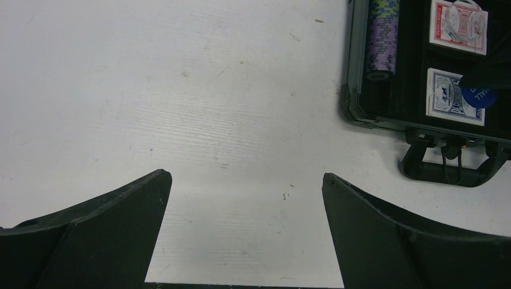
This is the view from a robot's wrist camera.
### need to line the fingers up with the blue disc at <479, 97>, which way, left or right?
Right

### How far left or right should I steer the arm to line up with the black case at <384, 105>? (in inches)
Right 6.7 inches

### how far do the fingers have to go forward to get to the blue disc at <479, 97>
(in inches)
7.0 inches

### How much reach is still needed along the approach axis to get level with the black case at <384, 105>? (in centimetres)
17.3 centimetres

